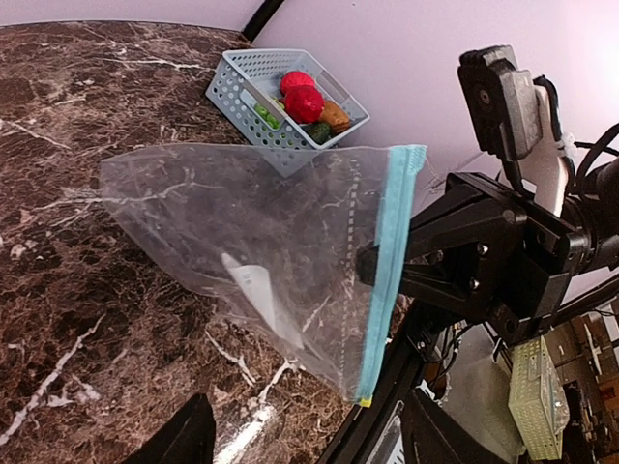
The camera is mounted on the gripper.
Relative to the camera, the food @ (x=304, y=101) sits at a depth of 55.5 cm.
A straight line from the food @ (x=304, y=101) to the teal-blue zipper @ (x=407, y=159) would be 47.1 cm long.
The breadth of the food @ (x=304, y=101) is about 7.2 cm.
The photo places the teal-blue zipper at a depth of 13.0 cm.
